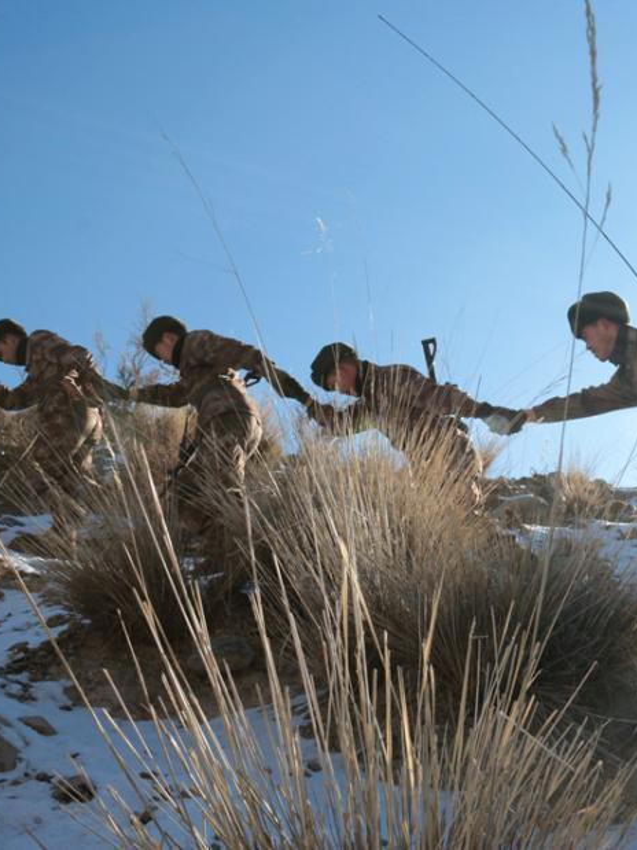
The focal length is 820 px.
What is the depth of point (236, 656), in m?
3.385
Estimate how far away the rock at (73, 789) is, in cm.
245.1
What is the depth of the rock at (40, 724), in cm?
291.2
